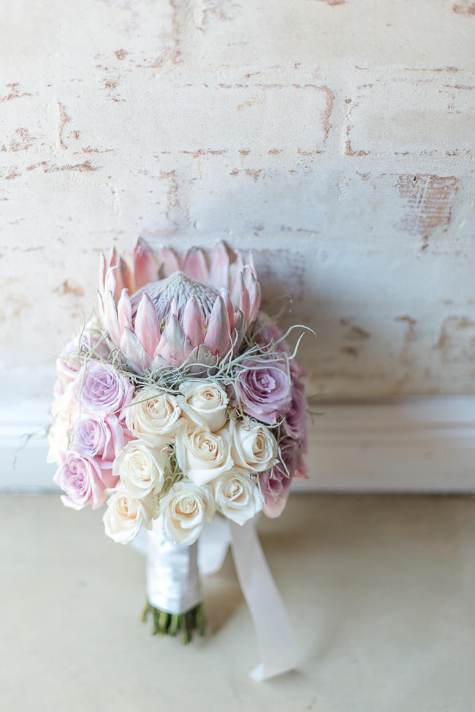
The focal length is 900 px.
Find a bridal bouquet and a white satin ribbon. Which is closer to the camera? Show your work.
Bridal bouquet: at (177, 411), depth: about 72.2 cm
White satin ribbon: at (263, 603), depth: about 84.7 cm
Compare the depths: 72.2 < 84.7
Closer: bridal bouquet
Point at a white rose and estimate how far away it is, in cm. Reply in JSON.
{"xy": [61, 425], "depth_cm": 77.9}
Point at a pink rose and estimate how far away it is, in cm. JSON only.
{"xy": [99, 442], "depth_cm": 73.5}
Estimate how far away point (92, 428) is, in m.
0.74
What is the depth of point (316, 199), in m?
0.88
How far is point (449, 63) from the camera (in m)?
0.81
